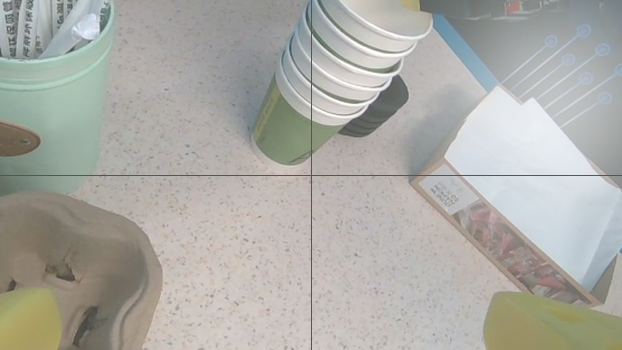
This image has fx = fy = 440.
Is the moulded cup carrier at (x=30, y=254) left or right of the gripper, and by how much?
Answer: 14.3 cm to the left
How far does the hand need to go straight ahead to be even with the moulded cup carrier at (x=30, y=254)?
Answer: 13.2 cm
